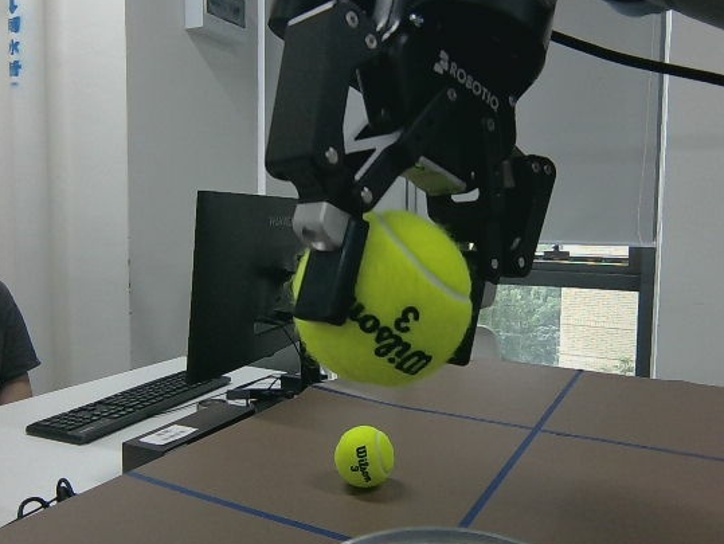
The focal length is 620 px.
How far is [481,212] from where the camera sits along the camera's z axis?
273 millimetres

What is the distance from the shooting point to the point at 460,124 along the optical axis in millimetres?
261

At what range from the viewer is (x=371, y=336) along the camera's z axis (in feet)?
0.74

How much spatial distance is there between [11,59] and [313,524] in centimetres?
231.7

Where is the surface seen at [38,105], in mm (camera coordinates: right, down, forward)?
(-1202, -620, 2344)

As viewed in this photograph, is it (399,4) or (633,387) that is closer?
(399,4)

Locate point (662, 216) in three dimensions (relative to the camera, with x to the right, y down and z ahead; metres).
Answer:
(1.119, -0.205, 2.282)

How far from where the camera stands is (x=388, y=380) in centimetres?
23.8

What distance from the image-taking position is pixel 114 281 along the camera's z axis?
2355 mm

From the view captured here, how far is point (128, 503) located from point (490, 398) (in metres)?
0.61

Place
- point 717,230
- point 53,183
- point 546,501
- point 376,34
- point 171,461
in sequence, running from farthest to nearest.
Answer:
point 53,183 > point 717,230 > point 171,461 > point 546,501 > point 376,34

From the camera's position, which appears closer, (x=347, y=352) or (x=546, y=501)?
(x=347, y=352)

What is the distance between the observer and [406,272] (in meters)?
0.23

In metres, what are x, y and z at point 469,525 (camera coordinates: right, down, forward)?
(0.110, 0.260, 0.639)

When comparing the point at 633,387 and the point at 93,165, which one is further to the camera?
the point at 93,165

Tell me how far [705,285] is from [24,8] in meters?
2.67

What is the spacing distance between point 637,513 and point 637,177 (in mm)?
1940

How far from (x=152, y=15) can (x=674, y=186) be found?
204.4 centimetres

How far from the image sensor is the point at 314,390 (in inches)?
43.44

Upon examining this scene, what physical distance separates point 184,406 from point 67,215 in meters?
1.41

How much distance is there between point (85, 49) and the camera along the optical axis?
7.591ft

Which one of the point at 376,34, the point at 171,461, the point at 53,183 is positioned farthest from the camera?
the point at 53,183

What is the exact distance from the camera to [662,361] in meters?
2.32
